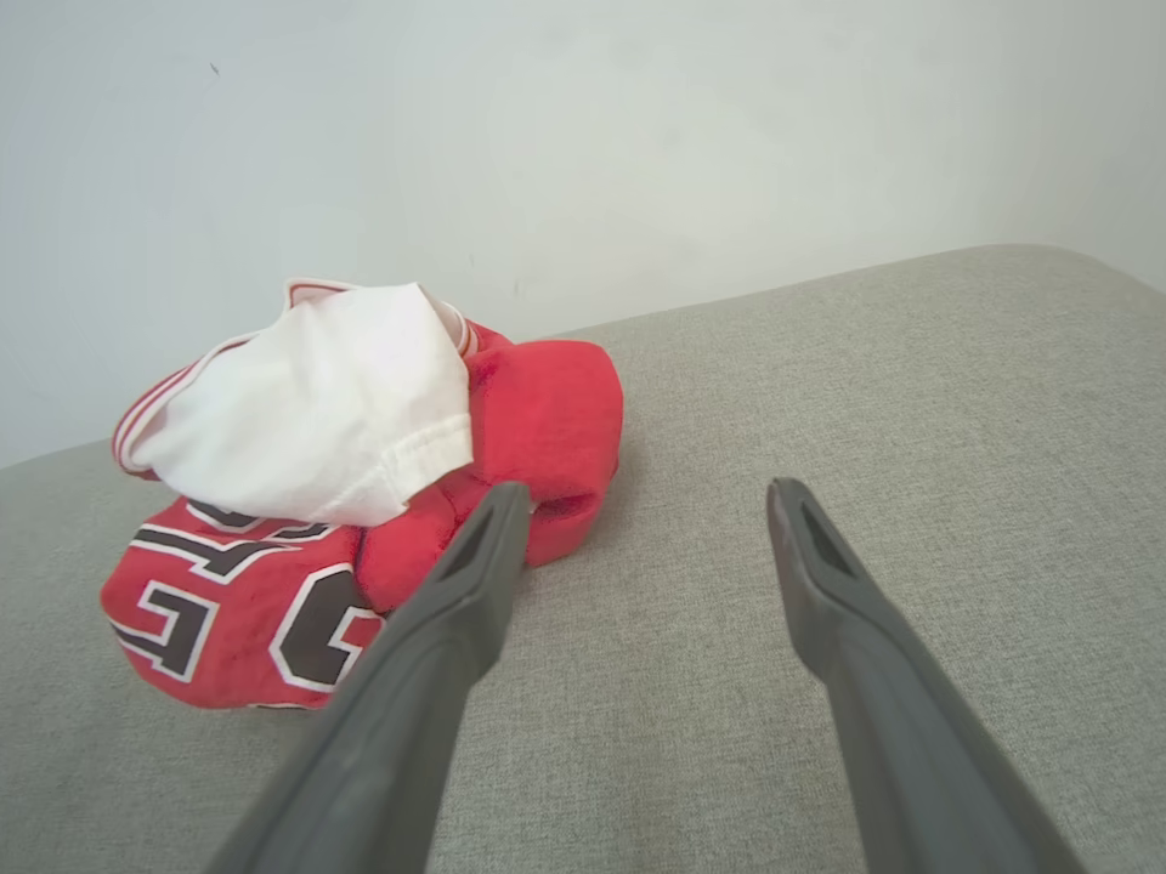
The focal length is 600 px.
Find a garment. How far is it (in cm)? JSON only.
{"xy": [352, 486], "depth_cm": 20.3}
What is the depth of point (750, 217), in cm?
59.5
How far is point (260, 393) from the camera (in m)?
0.213
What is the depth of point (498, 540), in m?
0.096
